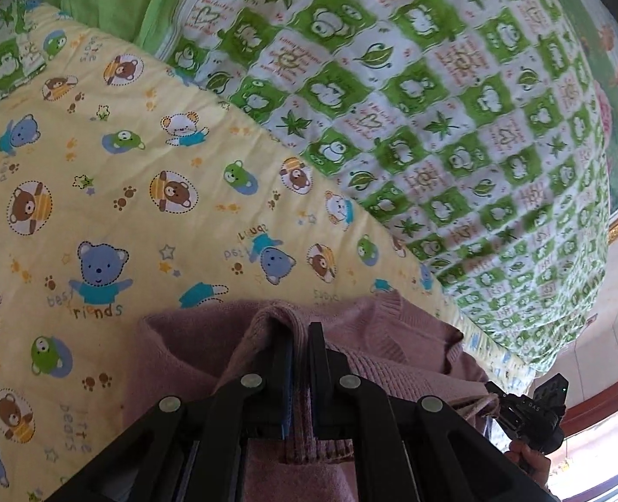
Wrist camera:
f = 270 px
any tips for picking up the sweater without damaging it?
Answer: Pinch a thick fold gently, don't snag the knit
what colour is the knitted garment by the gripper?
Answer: It's a dusty mauve pink.
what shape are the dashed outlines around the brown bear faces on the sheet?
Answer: They're roughly round.
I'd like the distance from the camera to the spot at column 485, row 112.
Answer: 7.1 inches
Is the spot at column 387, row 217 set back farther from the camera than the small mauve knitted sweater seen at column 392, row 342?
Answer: Yep
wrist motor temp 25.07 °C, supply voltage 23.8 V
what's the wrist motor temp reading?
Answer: 25.07 °C
